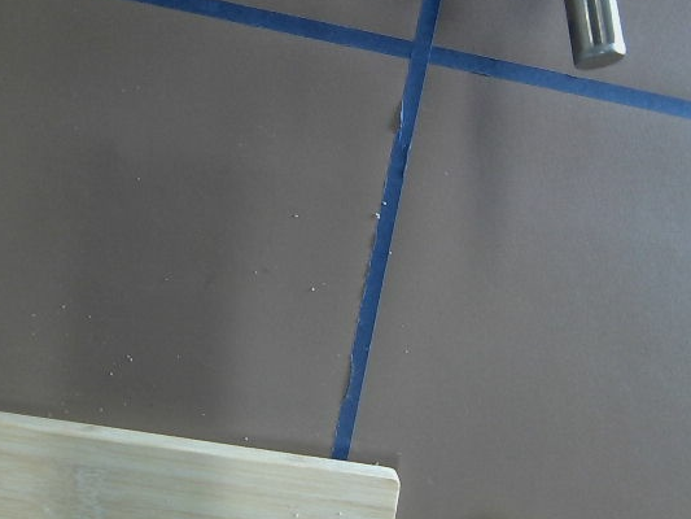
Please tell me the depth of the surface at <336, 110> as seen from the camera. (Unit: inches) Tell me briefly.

The camera is 13.3 inches from the surface at <336, 110>.

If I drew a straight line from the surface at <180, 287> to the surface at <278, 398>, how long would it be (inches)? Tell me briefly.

The distance is about 3.4 inches.

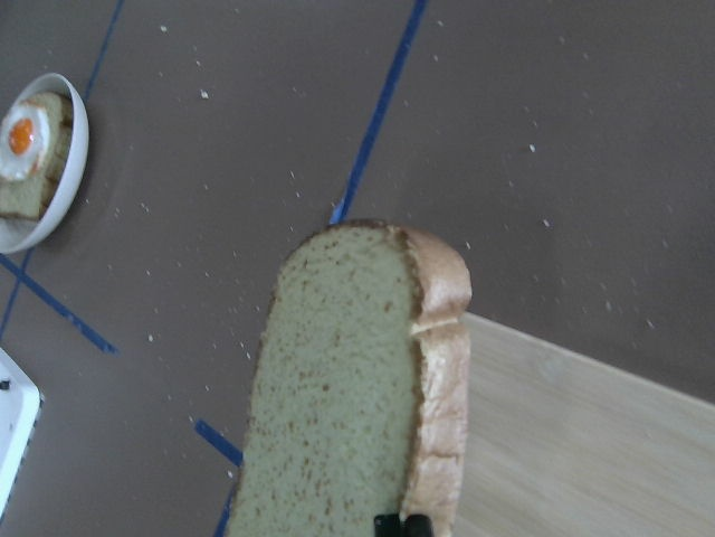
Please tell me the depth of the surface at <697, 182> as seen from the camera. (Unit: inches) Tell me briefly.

The camera is 9.4 inches from the surface at <697, 182>.

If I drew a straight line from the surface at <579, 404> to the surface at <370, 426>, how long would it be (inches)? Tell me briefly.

The distance is about 5.1 inches.

